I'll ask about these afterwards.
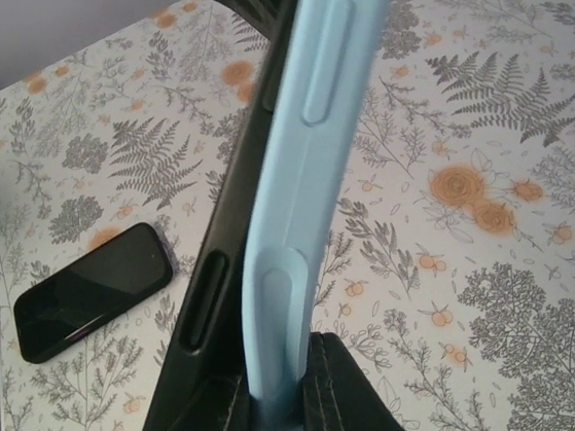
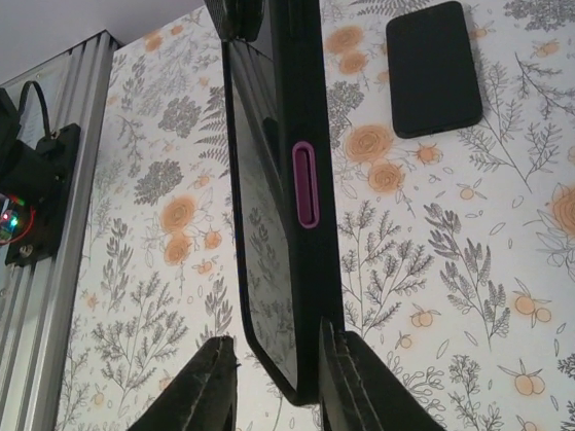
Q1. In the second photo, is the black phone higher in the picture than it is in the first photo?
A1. Yes

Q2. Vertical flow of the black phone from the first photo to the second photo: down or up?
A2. Up

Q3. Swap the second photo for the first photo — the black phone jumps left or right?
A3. Left

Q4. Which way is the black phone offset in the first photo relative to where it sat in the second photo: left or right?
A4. Left

